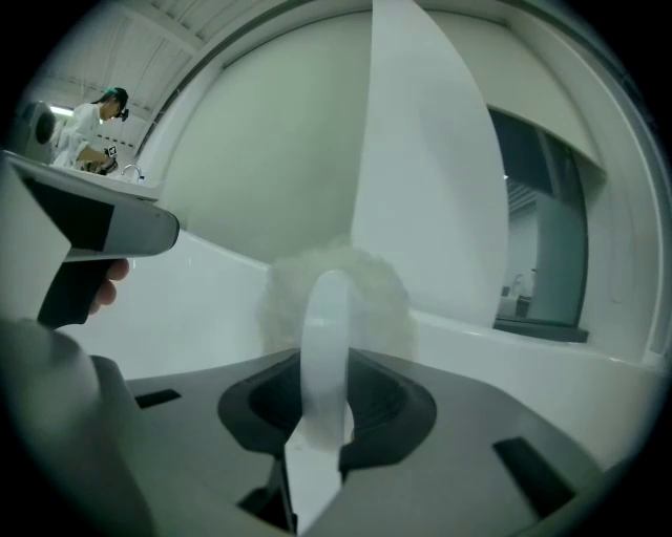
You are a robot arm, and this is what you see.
* **the spot at pixel (469,193) z distance from camera:** 15.3 centimetres
* **which nearer the spot at pixel (456,156) vs the spot at pixel (218,150):** the spot at pixel (456,156)
* **farther one between the spot at pixel (461,267) and the spot at pixel (370,166):** the spot at pixel (370,166)
* **the spot at pixel (408,135) depth:** 17.3 centimetres
